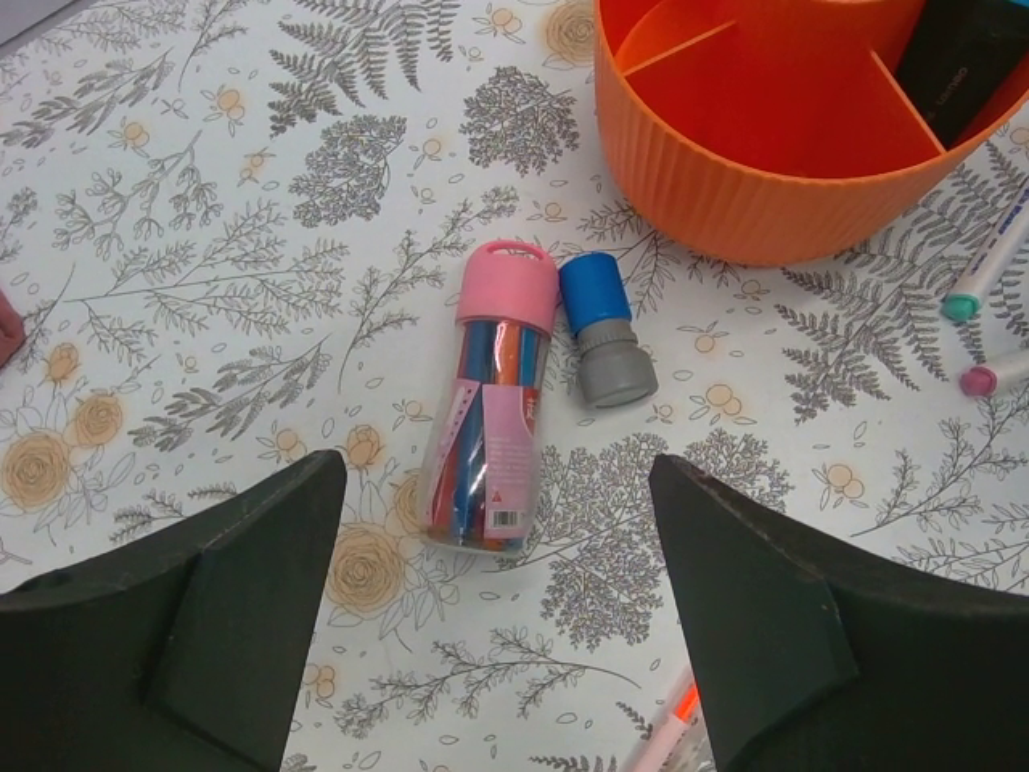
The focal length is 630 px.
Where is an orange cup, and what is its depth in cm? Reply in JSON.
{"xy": [762, 135], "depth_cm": 24.4}
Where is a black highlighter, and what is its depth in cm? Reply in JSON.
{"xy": [967, 47], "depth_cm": 20.6}
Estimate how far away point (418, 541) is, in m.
0.286
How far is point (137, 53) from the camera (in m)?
0.359
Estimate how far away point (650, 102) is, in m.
0.224
